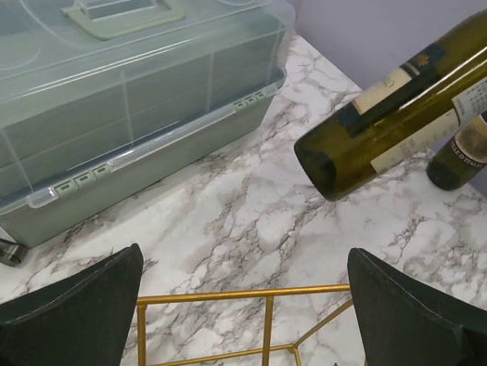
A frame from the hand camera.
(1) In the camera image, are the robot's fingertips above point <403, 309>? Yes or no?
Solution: yes
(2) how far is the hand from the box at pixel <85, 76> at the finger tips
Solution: 26.2 cm
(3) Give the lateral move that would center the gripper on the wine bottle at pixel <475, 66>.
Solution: 17.4 cm right
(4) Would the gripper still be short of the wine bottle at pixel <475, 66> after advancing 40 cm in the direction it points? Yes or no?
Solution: no
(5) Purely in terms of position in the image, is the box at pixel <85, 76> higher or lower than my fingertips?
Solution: higher
